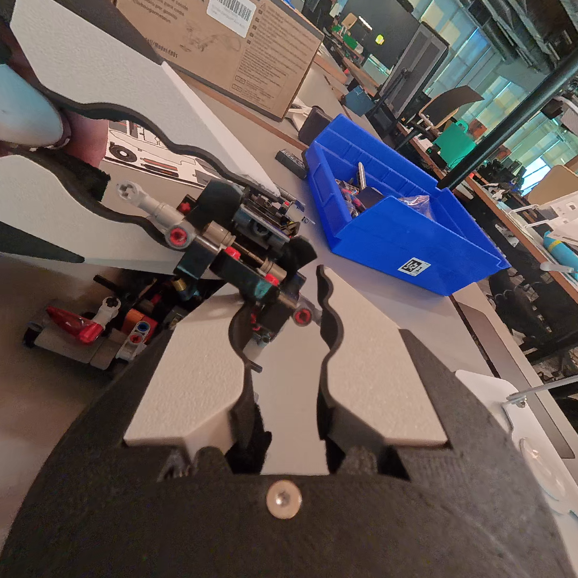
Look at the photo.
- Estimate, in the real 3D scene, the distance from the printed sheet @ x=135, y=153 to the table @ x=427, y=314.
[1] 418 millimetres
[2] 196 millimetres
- [1]
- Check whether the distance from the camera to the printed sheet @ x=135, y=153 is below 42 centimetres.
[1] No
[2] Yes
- [2]
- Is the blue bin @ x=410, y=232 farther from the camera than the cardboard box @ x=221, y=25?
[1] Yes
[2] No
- [2]
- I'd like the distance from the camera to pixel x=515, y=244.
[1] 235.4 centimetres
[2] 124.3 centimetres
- [1]
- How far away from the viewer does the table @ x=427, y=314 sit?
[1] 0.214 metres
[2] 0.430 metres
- [2]
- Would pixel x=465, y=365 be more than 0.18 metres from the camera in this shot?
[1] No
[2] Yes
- [2]
